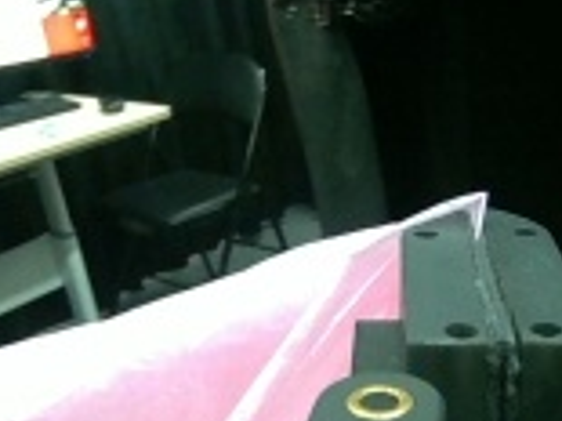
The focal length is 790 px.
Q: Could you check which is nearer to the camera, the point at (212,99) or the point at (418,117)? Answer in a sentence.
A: In the depth comparison of the point at (212,99) and the point at (418,117), the closer one is the point at (418,117).
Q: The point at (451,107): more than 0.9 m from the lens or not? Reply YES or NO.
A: YES
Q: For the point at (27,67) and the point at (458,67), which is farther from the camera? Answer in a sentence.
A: Of the point at (27,67) and the point at (458,67), the more distant from the viewpoint is the point at (27,67).
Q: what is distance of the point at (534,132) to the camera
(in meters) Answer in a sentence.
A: From the viewpoint of this photo, the point at (534,132) is 1.54 m away.
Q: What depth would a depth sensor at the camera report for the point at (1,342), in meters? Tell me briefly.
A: The depth of the point at (1,342) is 2.45 m.
